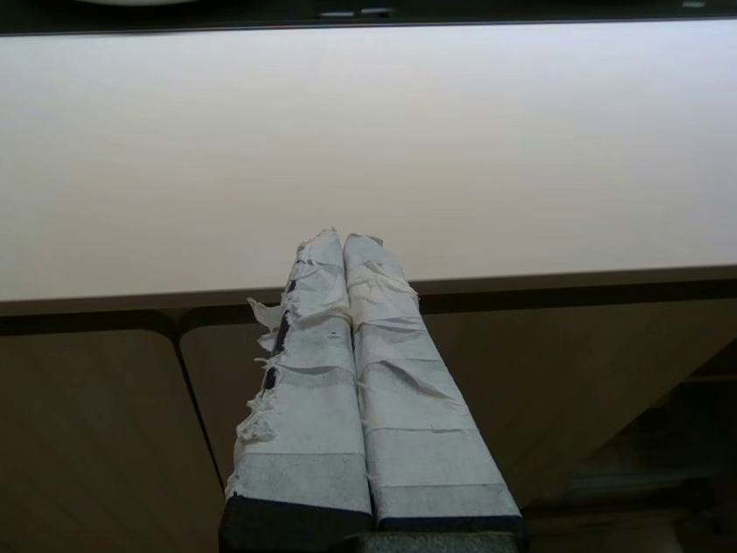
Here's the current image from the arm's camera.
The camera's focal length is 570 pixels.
Operator: How far does the spot at x=270, y=234 lie from the point of view of this shot? Use a full sentence.
Robot: The depth at the spot at x=270, y=234 is 343 millimeters.
Operator: Given the spot at x=587, y=300 and the spot at x=666, y=54, return the one closer to the camera. Use a full sentence.
Robot: Looking at the spot at x=587, y=300 and the spot at x=666, y=54, what sits nearer the lens is the spot at x=587, y=300.
Operator: Report the point-to-point distance between the spot at x=587, y=300 and the spot at x=530, y=435. Use a full sentence.
Robot: From the spot at x=587, y=300 to the spot at x=530, y=435 it is 225 millimeters.
